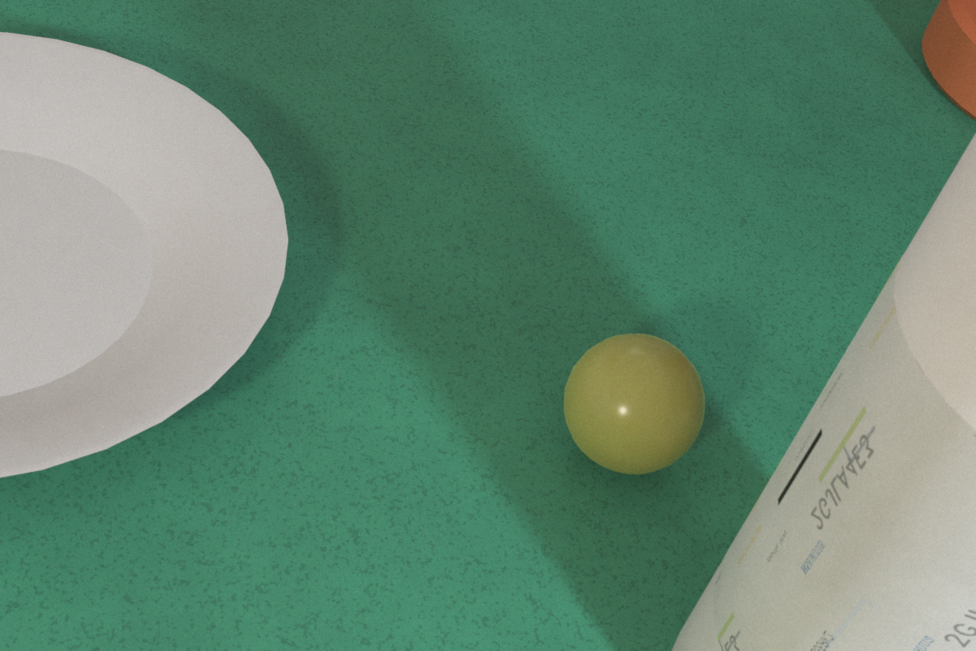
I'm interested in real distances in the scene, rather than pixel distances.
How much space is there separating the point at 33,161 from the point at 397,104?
14.0 centimetres

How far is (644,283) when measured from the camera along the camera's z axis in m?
0.456

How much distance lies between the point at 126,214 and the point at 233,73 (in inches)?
3.72

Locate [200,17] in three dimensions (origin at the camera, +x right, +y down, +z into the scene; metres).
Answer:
(-0.116, -0.125, 0.514)

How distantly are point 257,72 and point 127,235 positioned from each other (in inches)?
4.28

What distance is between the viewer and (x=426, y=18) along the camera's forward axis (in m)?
0.544

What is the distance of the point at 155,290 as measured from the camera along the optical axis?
0.403 metres

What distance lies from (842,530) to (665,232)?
232 millimetres

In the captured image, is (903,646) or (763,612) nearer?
(903,646)

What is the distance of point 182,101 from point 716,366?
0.207 meters

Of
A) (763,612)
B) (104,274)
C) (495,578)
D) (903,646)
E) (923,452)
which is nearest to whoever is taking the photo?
(923,452)

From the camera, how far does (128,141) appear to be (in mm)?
439

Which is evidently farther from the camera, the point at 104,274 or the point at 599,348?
the point at 104,274

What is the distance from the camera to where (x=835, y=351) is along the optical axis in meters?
0.451

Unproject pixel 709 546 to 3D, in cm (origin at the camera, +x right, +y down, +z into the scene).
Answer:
(6.7, 6.7, 38.2)

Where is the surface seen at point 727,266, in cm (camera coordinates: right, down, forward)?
(8.9, -2.2, 47.1)

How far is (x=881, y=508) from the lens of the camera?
24.7 cm

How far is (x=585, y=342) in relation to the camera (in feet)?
1.411

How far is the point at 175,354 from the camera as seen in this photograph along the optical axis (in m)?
0.375

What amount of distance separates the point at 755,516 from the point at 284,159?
238 millimetres

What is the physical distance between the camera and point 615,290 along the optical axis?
45.0 cm

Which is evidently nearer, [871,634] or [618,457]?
[871,634]

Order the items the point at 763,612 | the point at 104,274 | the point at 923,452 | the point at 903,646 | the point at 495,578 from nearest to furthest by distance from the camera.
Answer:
1. the point at 923,452
2. the point at 903,646
3. the point at 763,612
4. the point at 495,578
5. the point at 104,274
